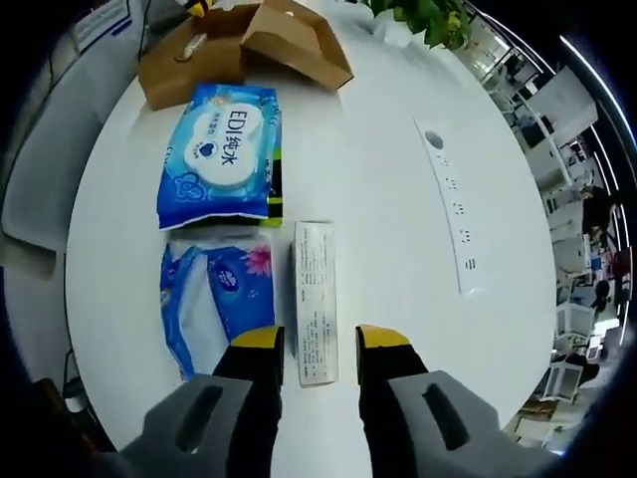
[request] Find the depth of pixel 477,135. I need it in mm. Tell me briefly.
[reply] The camera sees pixel 477,135 at a depth of 352 millimeters.
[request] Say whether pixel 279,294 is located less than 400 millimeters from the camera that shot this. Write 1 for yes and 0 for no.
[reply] 1
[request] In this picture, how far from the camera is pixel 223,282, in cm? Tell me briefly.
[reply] Pixel 223,282 has a depth from the camera of 13.1 centimeters.
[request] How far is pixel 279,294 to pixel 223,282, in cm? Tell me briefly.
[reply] The straight-line distance between pixel 279,294 and pixel 223,282 is 6.8 centimeters.
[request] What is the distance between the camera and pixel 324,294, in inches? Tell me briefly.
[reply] Pixel 324,294 appears at a camera distance of 5.5 inches.
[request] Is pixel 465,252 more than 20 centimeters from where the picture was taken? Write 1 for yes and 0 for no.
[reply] 1
